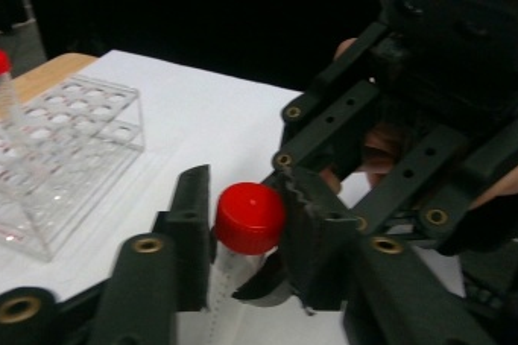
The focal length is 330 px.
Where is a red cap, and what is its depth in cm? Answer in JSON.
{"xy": [249, 215], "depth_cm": 9.0}
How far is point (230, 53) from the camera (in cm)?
102.9
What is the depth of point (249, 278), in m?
0.12
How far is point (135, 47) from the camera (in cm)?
130.4
